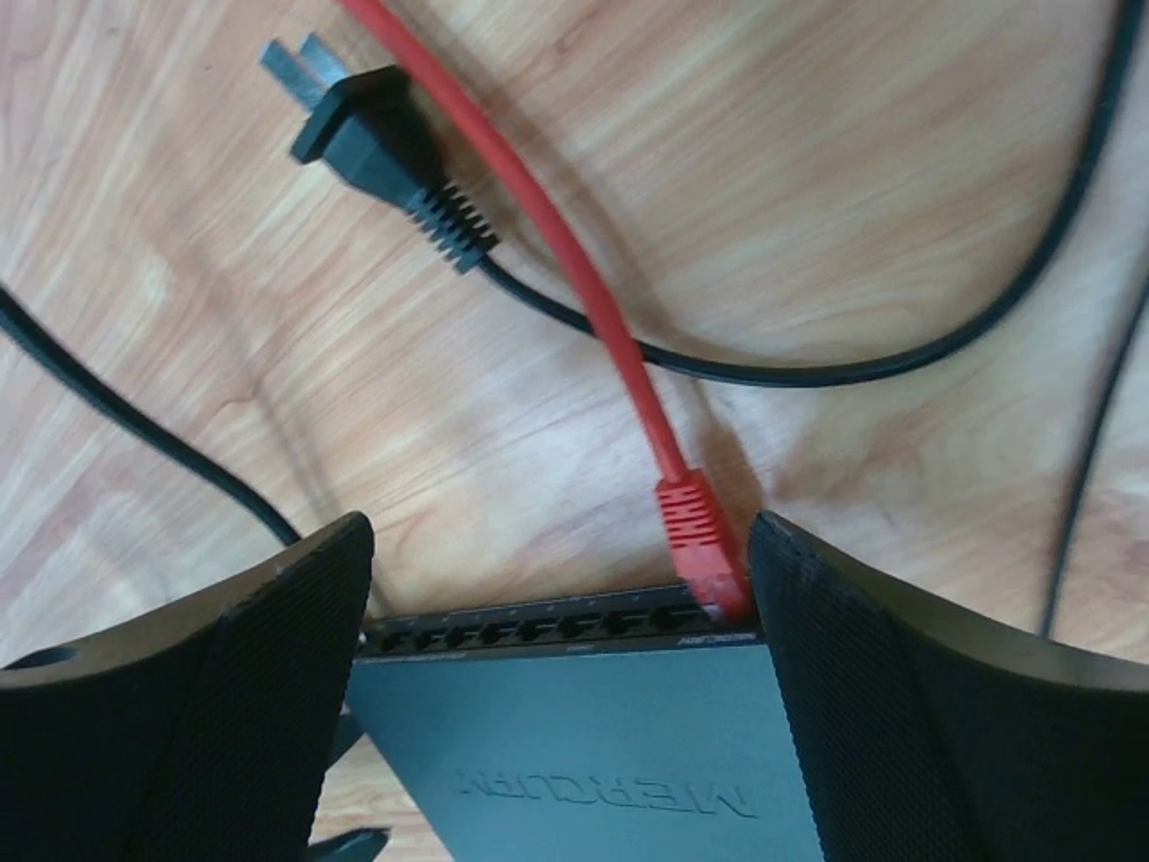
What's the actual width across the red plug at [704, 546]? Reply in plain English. The true width of the red plug at [704, 546] is 1.4 centimeters.
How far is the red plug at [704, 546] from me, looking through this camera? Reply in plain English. Looking through the camera, the red plug at [704, 546] is about 14.9 centimeters away.
